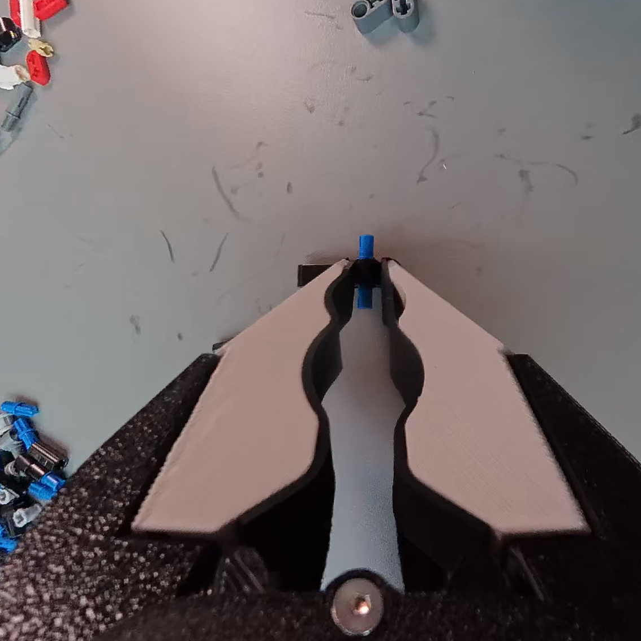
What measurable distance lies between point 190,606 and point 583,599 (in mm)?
47

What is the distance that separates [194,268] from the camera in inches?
7.47

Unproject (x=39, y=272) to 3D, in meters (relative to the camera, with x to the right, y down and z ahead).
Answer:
(-0.125, -0.023, 0.224)

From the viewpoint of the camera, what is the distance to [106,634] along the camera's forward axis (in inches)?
2.21

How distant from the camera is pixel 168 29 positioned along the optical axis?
7.83 inches

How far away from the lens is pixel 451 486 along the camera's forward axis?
6.8cm

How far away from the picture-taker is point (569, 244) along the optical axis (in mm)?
132

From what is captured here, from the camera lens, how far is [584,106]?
131 mm

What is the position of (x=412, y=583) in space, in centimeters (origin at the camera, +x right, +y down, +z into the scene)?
(3.2, 8.6, 14.9)

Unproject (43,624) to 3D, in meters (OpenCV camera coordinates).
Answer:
(-0.032, 0.036, 0.058)

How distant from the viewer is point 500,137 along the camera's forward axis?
142 millimetres

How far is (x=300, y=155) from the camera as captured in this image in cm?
17.2

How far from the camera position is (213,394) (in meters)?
0.089
